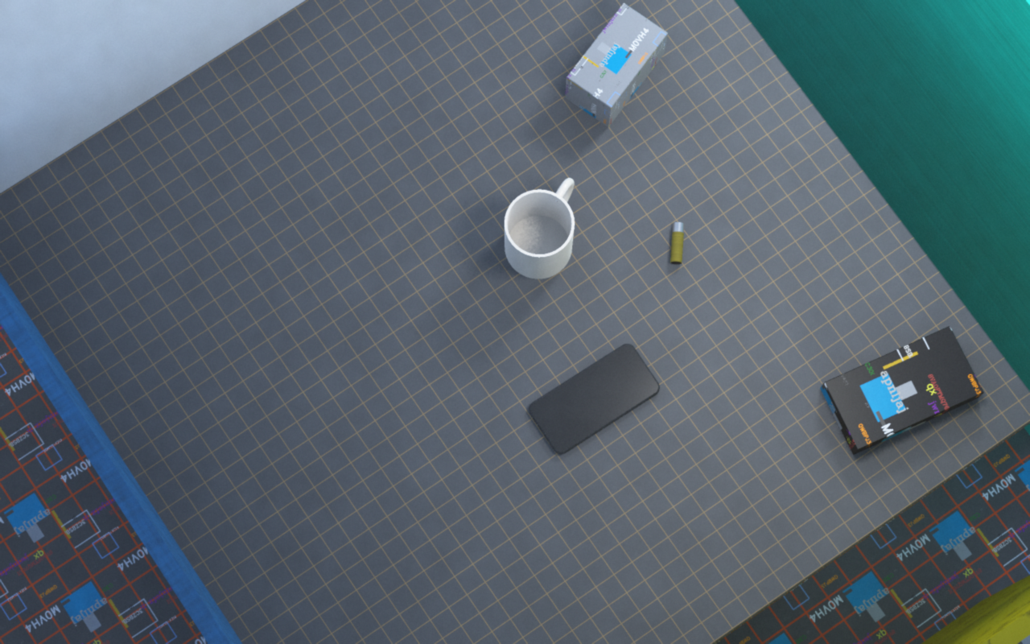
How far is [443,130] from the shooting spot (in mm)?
2705

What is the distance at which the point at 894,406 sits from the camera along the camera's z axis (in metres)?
2.59

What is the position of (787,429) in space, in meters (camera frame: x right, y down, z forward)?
(0.326, 0.128, 2.618)

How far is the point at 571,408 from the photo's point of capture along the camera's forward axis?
2.62 metres

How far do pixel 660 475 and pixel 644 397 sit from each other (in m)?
0.10

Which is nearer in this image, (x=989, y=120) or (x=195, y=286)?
(x=195, y=286)

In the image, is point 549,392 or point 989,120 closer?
point 549,392

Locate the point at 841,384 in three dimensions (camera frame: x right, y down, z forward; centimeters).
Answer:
(38.7, 7.4, 259.5)

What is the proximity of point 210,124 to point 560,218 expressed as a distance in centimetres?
45.1

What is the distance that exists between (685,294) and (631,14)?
0.35m

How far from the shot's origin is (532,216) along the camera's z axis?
8.777 feet

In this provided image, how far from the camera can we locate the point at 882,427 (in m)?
2.58

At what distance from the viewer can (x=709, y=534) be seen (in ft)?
8.49

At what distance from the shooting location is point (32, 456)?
11.462ft

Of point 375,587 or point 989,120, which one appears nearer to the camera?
point 375,587

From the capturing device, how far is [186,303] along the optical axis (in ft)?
8.70

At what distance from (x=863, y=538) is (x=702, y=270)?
0.38m

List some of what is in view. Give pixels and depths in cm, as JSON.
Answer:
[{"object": "battery", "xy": [677, 243], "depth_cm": 265.7}]
